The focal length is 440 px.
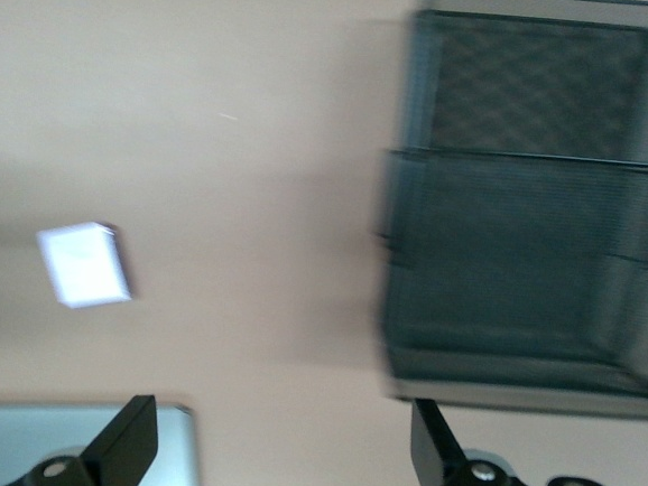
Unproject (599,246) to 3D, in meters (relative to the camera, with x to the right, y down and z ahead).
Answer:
(0.294, 0.004, 0.464)

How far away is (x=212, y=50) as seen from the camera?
0.433 meters

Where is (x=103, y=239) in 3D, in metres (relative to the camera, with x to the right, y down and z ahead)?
(-0.236, -0.004, 0.459)

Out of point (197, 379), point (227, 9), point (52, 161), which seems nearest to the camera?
point (227, 9)

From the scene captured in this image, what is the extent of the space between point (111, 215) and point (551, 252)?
477 mm

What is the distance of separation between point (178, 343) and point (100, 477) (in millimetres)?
405

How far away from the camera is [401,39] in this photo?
43.0 centimetres

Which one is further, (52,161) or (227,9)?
(52,161)

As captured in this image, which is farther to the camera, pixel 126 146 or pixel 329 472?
pixel 329 472

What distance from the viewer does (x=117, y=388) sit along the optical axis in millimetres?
509

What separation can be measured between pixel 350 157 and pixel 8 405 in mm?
506

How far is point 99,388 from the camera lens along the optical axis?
20.04 inches

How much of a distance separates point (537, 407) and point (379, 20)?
0.379 m

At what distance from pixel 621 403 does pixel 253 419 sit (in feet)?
1.232

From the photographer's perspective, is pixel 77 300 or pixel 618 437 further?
pixel 618 437

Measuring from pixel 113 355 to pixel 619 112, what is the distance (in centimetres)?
60.8

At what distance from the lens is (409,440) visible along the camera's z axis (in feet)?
1.700

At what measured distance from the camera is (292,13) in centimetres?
42.6

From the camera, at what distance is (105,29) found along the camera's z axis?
0.430 metres

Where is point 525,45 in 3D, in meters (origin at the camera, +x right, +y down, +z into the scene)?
(0.197, -0.194, 0.428)

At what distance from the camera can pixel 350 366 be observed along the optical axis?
500 millimetres

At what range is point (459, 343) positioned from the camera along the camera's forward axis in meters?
0.484

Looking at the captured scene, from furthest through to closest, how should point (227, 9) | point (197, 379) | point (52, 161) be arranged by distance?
point (197, 379) → point (52, 161) → point (227, 9)
